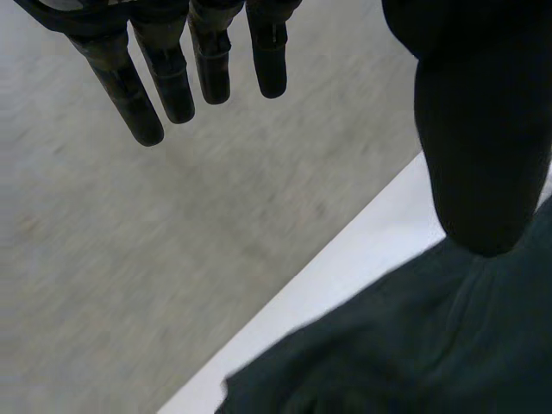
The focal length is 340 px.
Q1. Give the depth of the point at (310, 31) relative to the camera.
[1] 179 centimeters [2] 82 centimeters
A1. [2]

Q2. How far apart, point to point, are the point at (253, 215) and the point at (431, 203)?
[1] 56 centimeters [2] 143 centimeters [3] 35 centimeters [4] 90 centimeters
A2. [3]

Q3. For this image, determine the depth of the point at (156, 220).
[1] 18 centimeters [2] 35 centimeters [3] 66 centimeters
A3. [3]

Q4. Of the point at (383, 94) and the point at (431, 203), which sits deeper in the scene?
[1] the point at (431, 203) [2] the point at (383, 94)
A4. [2]

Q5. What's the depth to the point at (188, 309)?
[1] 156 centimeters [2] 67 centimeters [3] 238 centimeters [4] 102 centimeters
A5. [2]

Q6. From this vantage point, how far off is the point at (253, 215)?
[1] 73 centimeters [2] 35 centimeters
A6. [1]

